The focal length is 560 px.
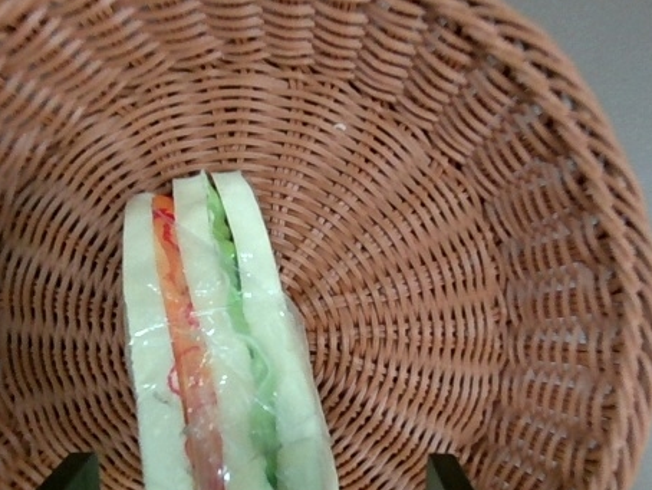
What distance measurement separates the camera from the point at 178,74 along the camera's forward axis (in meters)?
0.223

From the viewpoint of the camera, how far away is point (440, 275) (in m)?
0.229

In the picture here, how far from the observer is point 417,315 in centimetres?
22.9

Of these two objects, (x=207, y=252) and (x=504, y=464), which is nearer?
(x=207, y=252)

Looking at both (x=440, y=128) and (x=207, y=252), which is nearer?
(x=207, y=252)

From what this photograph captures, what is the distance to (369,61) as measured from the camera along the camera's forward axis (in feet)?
0.697

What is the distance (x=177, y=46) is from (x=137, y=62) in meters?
0.017

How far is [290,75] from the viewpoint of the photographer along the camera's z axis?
0.225 metres

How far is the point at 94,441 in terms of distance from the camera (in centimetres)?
22.8

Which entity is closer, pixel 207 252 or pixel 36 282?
pixel 207 252

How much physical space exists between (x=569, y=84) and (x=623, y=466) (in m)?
0.132

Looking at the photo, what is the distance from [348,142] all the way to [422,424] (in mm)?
121

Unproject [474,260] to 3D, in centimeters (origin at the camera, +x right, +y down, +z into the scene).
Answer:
(6.1, 0.7, 22.9)

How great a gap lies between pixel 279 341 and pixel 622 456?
0.425 ft

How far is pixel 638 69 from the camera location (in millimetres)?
247

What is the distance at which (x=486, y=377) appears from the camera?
23.4 centimetres

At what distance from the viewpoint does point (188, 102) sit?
0.730 ft

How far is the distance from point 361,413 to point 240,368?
9.4 centimetres

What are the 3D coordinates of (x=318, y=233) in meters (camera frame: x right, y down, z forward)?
(-0.003, -0.004, 0.225)

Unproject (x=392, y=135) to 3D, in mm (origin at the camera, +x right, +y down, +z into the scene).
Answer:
(27, -43, 228)

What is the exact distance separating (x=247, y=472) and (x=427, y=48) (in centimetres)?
15.2
